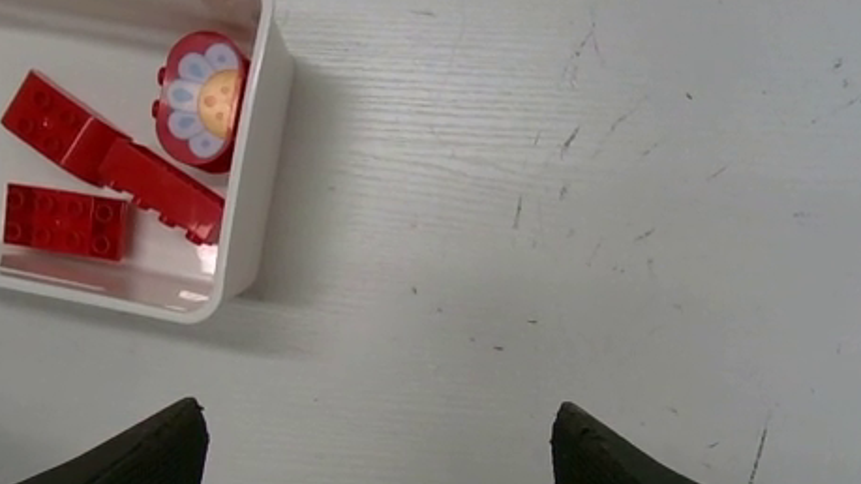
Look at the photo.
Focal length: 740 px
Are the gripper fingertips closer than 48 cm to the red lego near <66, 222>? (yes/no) yes
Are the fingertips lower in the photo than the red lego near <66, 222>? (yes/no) yes
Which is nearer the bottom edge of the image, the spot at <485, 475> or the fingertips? the spot at <485, 475>
